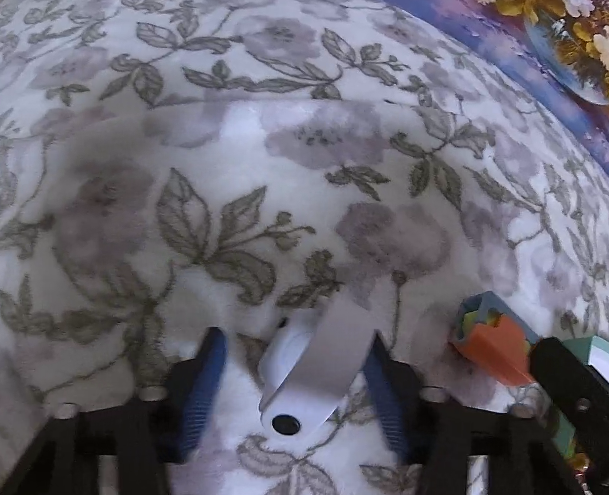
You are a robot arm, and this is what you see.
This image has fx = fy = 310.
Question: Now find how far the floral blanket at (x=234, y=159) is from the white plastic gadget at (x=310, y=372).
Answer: 0.115m

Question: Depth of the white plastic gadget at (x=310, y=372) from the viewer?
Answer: 0.088m

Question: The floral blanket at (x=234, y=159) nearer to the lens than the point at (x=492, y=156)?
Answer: yes

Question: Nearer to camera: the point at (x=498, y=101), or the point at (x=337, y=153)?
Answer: the point at (x=337, y=153)

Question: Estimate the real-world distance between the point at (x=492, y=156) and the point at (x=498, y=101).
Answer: 0.097m

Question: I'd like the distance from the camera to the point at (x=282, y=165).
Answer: 0.162m

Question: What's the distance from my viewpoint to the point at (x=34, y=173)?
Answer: 0.126m

